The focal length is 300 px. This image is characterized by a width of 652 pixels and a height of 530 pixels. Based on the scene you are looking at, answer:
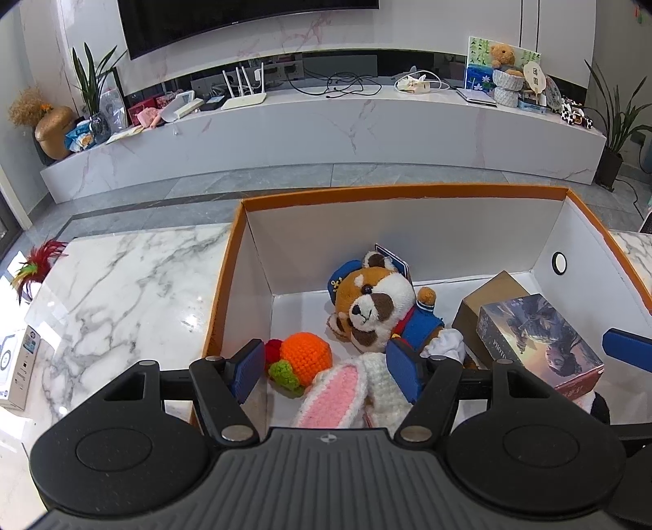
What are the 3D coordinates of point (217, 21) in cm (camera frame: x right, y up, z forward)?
(-47.4, 108.6, 91.7)

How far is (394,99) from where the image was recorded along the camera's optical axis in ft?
3.439

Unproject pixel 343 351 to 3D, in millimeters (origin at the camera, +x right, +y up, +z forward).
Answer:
(14, -67, 250)

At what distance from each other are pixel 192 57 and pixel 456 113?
4.156 feet

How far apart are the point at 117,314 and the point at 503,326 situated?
0.388 meters

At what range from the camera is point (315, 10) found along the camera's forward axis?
0.904 metres

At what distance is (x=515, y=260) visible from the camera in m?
0.274

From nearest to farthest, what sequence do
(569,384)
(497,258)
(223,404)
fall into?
(223,404)
(569,384)
(497,258)

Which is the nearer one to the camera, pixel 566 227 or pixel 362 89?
pixel 566 227

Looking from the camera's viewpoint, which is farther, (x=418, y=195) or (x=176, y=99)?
(x=176, y=99)

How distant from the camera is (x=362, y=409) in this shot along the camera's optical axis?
0.147 metres

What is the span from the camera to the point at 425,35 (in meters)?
0.997

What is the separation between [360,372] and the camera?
0.157m

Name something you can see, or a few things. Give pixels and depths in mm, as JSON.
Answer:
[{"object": "white knitted rabbit", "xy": [334, 398], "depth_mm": 148}, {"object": "orange-rimmed cardboard box", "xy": [228, 285], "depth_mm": 177}, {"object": "plush brown-and-white animal", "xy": [375, 310], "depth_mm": 210}, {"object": "green tuft", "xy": [286, 374], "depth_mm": 205}, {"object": "white marble media shelf", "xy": [326, 126], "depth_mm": 1163}]

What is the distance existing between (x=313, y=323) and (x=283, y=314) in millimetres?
30

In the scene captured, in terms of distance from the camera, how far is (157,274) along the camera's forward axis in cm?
34.0

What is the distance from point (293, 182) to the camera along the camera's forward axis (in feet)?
3.985

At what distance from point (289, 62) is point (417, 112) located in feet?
2.046
